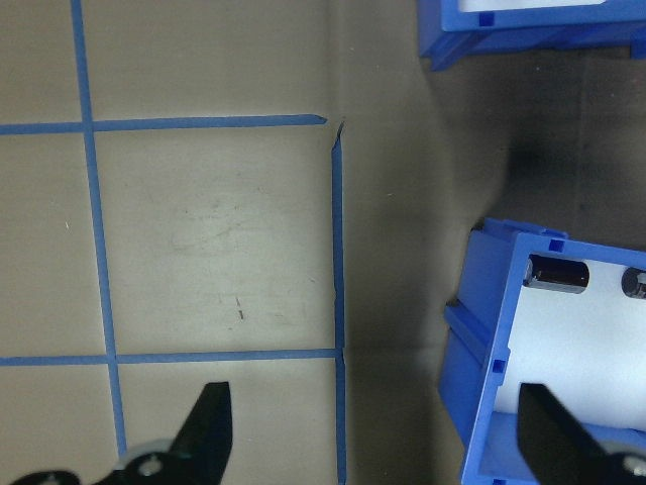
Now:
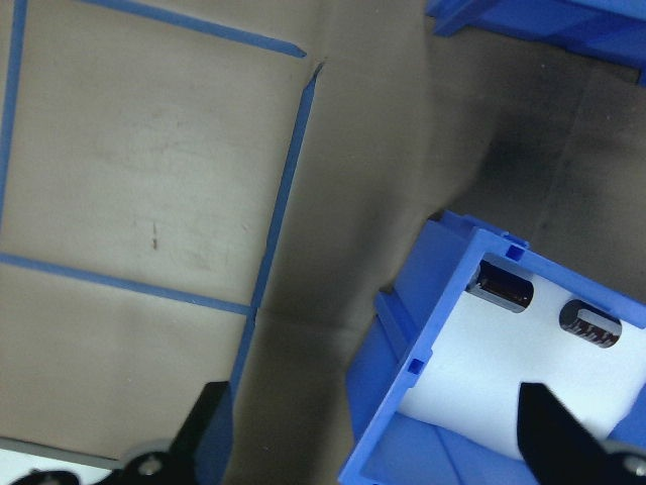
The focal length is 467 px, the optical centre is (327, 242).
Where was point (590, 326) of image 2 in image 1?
out of view
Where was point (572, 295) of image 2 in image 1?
[625, 266]
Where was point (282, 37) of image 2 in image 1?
[303, 113]
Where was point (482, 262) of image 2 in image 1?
[532, 256]
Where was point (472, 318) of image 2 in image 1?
[539, 309]
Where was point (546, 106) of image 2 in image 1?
[551, 101]
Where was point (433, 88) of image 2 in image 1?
[444, 116]
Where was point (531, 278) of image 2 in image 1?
[582, 260]
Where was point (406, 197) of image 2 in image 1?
[447, 216]
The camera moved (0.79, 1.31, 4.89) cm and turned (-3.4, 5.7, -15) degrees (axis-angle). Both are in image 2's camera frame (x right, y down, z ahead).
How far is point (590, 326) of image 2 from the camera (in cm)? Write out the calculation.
Same point in image 1: out of view, so can't triangulate
Depth by eye ≈ 40.7 cm
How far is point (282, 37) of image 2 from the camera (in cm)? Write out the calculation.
Same point in image 1: (303, 113)
Lens distortion: small
With the camera's turn undone = (303, 113) rotated by (3.4, -5.7, 15) degrees = (295, 74)
Parallax in y = 74 − 37 = 37 px
Pixels from centre = 74 − 242 = -168 px
Depth = (focal length × move down − pixels from centre × move ahead) ÷ parallax = (467 × 1.31 − (-168) × 4.89) ÷ 37 = (611.77 − (-821.52)) ÷ 37 = 1433.29 ÷ 37 = 38.7 cm
